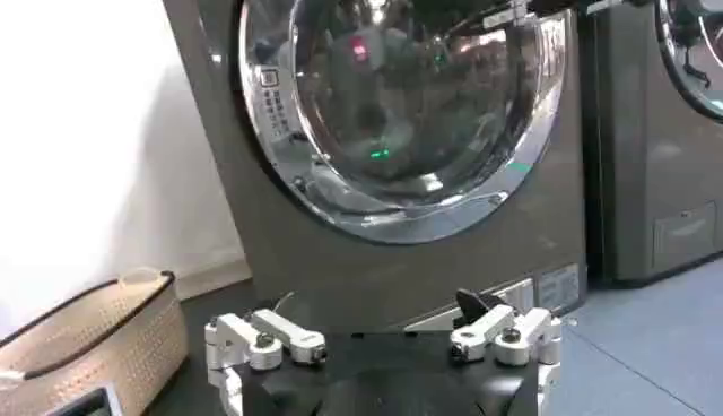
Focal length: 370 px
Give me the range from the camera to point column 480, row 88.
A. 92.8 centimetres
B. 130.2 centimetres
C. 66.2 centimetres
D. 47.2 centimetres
C.
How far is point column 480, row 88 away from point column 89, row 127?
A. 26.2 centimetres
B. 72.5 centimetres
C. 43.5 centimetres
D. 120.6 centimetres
D.
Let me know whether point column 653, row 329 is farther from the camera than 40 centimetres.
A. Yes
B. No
A.
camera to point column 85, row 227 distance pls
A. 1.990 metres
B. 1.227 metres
B.
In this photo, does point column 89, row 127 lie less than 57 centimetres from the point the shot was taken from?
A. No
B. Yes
A.
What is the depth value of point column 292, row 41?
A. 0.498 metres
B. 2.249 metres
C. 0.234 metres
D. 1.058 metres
A.
